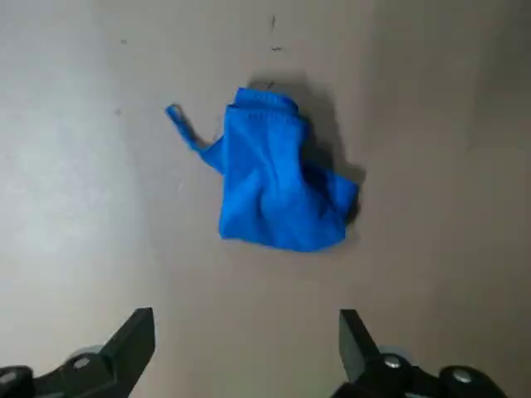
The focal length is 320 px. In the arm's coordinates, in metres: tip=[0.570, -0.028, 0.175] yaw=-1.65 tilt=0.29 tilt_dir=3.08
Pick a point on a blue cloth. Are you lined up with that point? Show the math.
Blue cloth: pixel (278, 186)
Going straight down, the gripper lands at: (255, 201)
Offset right in the picture: about 0.019 m
Offset up in the picture: about 0.015 m
Picture right, in the arm's axes = (cos(yaw), sin(yaw)) = (cos(-1.65), sin(-1.65)) = (-0.079, -0.997)
Picture up, in the arm's axes = (-sin(yaw), cos(yaw)) = (0.997, -0.079)
Move = offset right * picture right + offset up * picture up = 0.019 * (-0.079, -0.997) + 0.015 * (0.997, -0.079) = (0.013, -0.020) m
Goal = tip + move = (0.570, -0.028) + (0.013, -0.020) = (0.583, -0.048) m
Distance to move = sqrt(0.013^2 + (-0.020)^2) = 0.024 m
Lined up (within 0.02 m)? 0.024 >= 0.02, so no
